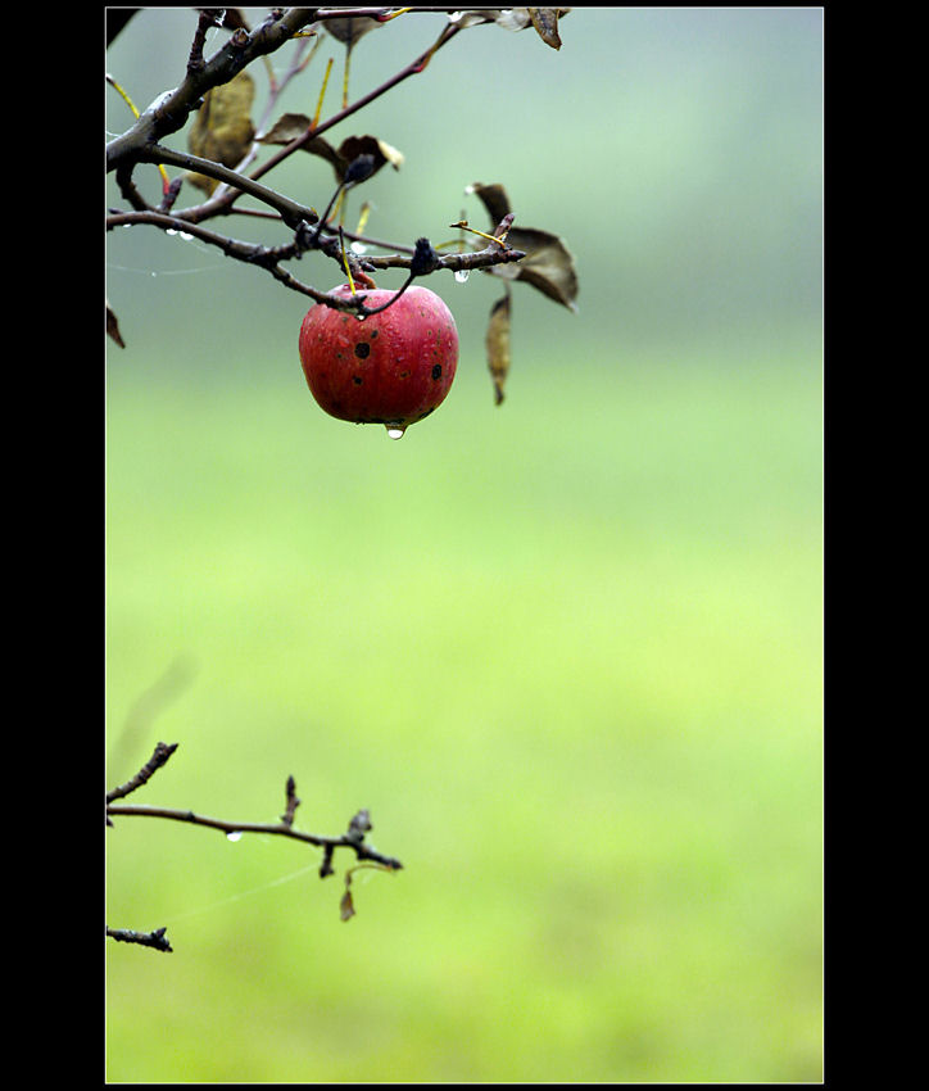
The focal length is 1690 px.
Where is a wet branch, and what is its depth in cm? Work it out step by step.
Pixel: (238, 827)
Edges: (107, 824), (402, 865)
Size in pixels = √((402 − 107)² + (865 − 824)²) = 298 px
Real size ≈ 14.0 cm
Depth = focal length × real size / size in pixels = 1690 × 14.0 / 298 = 79.4 cm
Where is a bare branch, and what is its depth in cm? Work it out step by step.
Pixel: (261, 827)
Edges: (109, 806), (402, 865)
Size in pixels = √((402 − 109)² + (865 − 806)²) = 299 px
Real size ≈ 14.1 cm
Depth = focal length × real size / size in pixels = 1690 × 14.1 / 299 = 79.7 cm
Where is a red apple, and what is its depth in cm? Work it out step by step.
Pixel: (380, 357)
Edges: (303, 365), (457, 349)
Size in pixels = √((457 − 303)² + (365 − 349)²) = 155 px
Real size ≈ 6.7 cm
Depth = focal length × real size / size in pixels = 1690 × 6.7 / 155 = 73.1 cm
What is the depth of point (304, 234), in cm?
62.9
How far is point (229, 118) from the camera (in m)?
0.86
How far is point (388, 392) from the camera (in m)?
0.74
